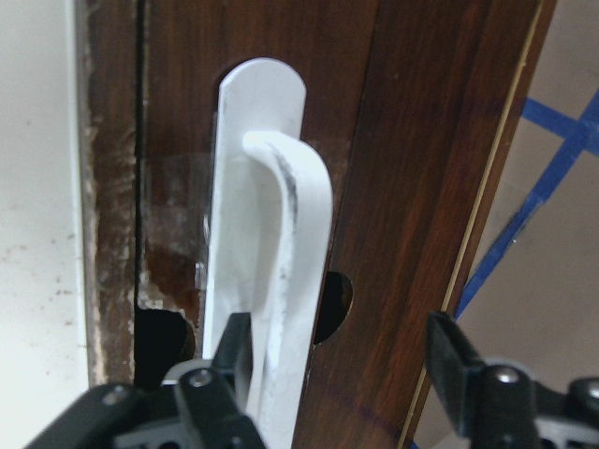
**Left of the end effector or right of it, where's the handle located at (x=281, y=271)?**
left

